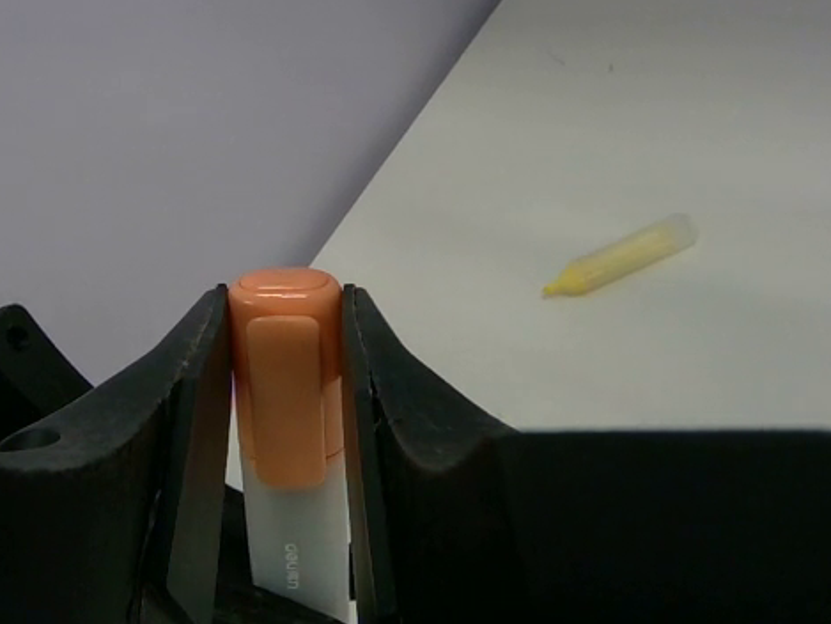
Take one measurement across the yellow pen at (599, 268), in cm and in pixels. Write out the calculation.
Physical size ~ 10.3 cm
Endpoints: (545, 294), (693, 225)
Apparent size = sqrt((693 - 545)**2 + (294 - 225)**2) = 163 px
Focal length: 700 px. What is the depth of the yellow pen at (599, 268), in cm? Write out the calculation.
Distance = focal length * physical size / apparent size = 700 * 10.3 / 163 = 44.2 cm
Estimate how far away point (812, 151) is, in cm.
42.7
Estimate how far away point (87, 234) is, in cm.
58.1
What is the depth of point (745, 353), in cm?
38.2
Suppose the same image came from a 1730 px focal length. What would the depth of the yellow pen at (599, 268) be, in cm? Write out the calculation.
Distance = focal length * physical size / apparent size = 1730 * 10.3 / 163 = 109.3 cm
